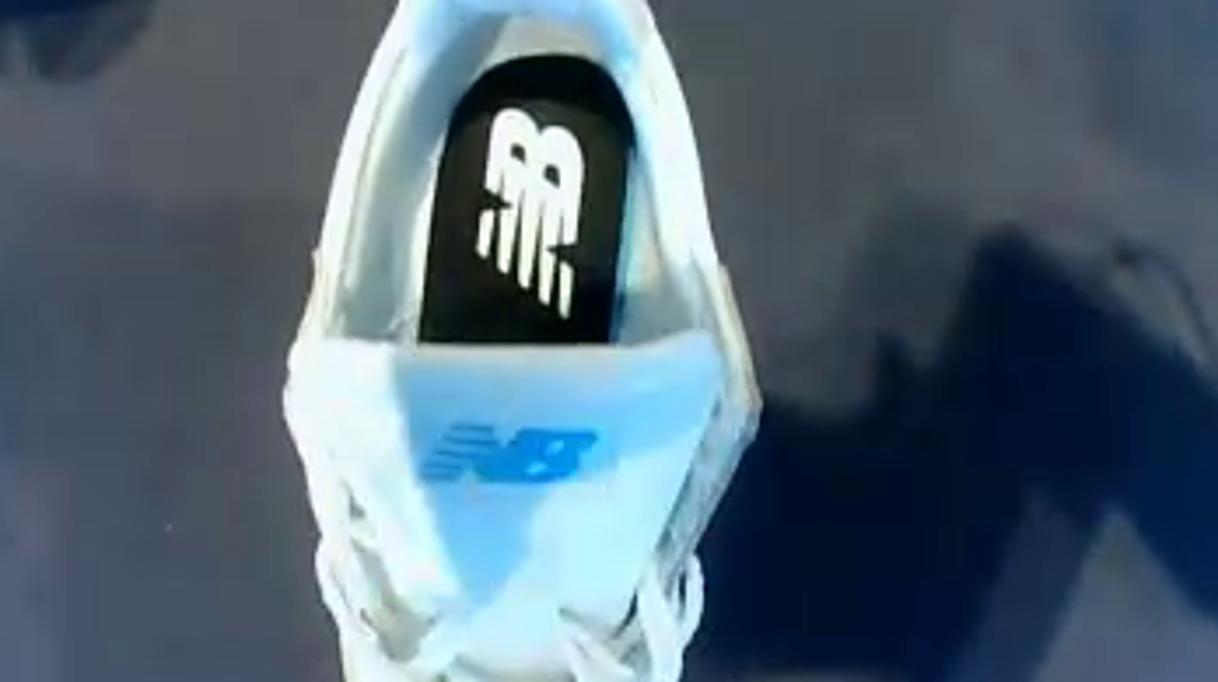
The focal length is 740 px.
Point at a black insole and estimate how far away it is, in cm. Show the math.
Pixel: (530, 183)
Edges: (435, 192), (623, 211)
Size in the image = √((623 − 435)² + (211 − 192)²) = 189 px
Real size ≈ 4.7 cm
Distance = focal length × real size / size in the image = 740 × 4.7 / 189 = 18.4 cm
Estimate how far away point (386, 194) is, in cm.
16.7
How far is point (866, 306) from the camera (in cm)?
24.2
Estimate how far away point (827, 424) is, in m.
0.245
